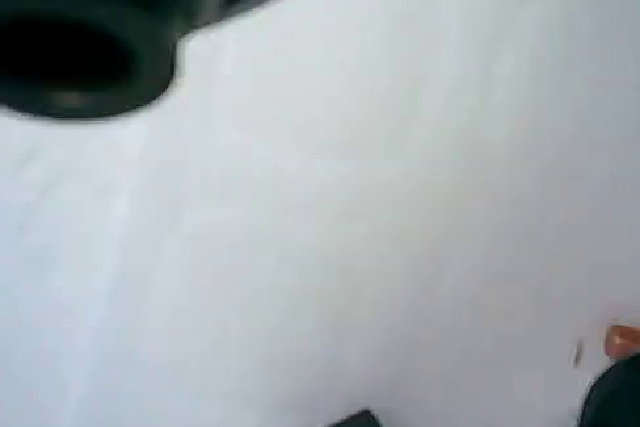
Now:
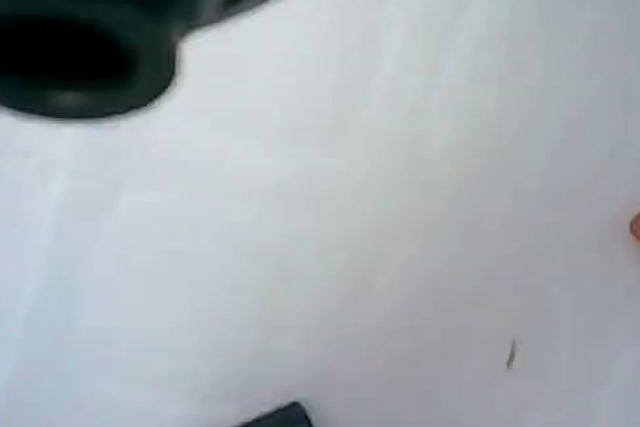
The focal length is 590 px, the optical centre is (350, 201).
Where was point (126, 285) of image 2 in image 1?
[97, 291]
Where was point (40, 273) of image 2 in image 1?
[8, 284]
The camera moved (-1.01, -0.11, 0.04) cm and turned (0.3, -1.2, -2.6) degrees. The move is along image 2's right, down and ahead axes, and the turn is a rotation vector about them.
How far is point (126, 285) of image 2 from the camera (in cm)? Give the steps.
Match in image 1: (97, 291)
Lens distortion: small
Without the rotation = (97, 291) rotated by (-0.3, 1.2, 2.6) degrees = (107, 282)
Disparity in x = 107 - 126 = -19 px
Pixels from centre = 107 - 350 = -243 px
Depth = (focal length * move right - pixels from centre * move ahead) / disparity = (590 * (-1.01) - (-243) * 0.04) / (-19) = (-595.9 - (-9.72)) / (-19) = -586.18 / (-19) = 30.9 cm
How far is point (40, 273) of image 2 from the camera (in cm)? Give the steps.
Match in image 1: (8, 284)
Lens distortion: small
Without the rotation = (8, 284) rotated by (-0.3, 1.2, 2.6) degrees = (21, 271)
Disparity in x = 21 - 40 = -19 px
Pixels from centre = 21 - 350 = -329 px
Depth = (focal length * move right - pixels from centre * move ahead) / disparity = (590 * (-1.01) - (-329) * 0.04) / (-19) = (-595.9 - (-13.16)) / (-19) = -582.74 / (-19) = 30.7 cm
